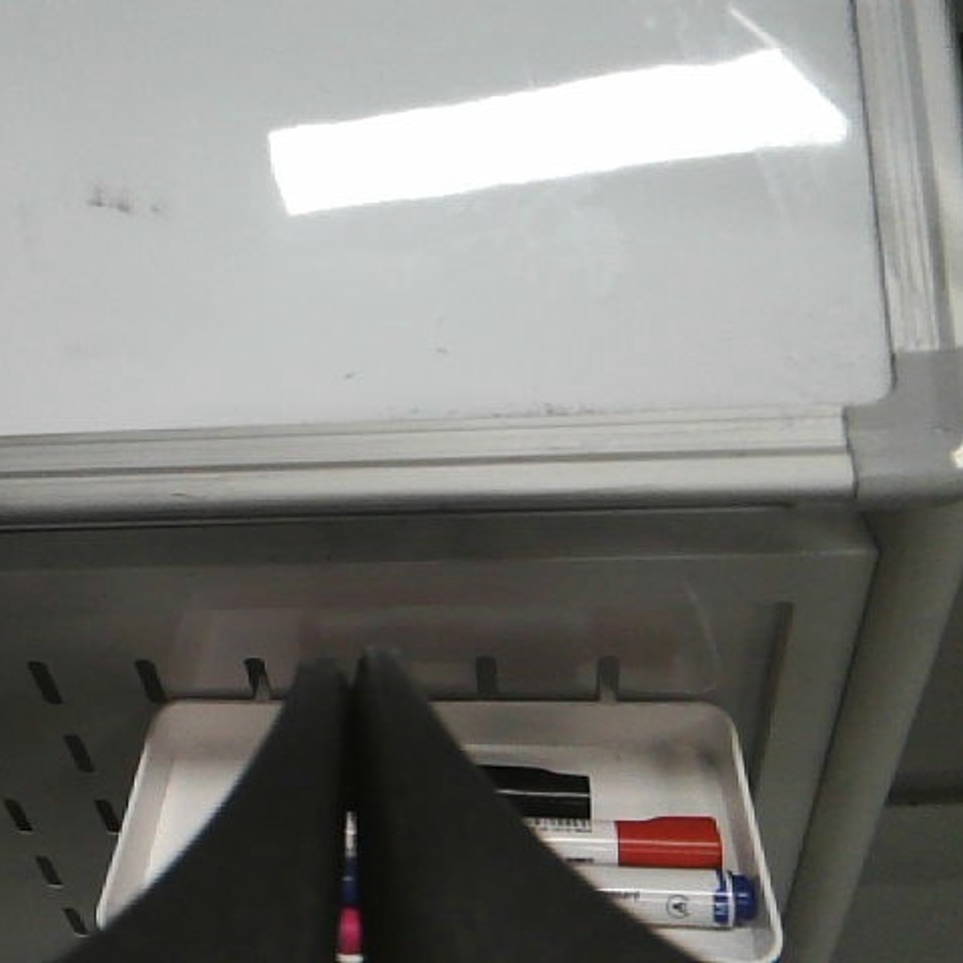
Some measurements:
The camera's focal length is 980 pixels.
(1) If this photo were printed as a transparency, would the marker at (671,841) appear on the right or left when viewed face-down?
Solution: Left
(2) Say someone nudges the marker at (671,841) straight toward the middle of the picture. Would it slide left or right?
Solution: Left
